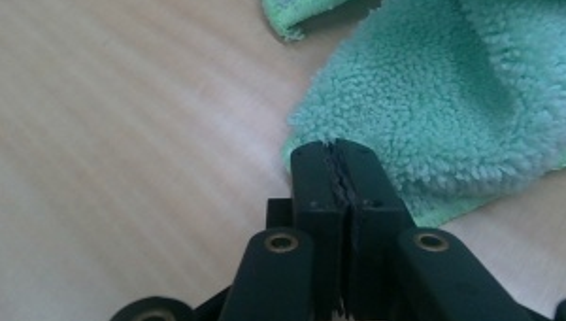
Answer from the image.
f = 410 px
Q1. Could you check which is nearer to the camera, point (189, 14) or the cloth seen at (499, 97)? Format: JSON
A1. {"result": "cloth seen at (499, 97)"}

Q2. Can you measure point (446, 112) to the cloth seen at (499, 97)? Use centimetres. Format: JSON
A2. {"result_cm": 1.1}

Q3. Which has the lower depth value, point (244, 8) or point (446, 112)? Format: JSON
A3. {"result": "point (446, 112)"}

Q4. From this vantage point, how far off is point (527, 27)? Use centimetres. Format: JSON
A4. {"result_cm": 8.3}

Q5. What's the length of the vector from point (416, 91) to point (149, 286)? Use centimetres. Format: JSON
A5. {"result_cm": 8.4}

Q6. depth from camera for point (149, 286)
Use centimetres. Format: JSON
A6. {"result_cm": 11.0}

